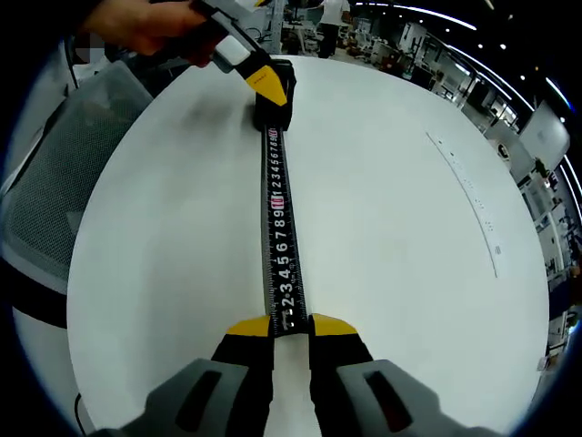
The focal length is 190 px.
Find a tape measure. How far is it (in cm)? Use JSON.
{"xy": [282, 268], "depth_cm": 12.6}
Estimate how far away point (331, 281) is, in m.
0.14
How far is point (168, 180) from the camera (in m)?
0.17
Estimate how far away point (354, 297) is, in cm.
13.9
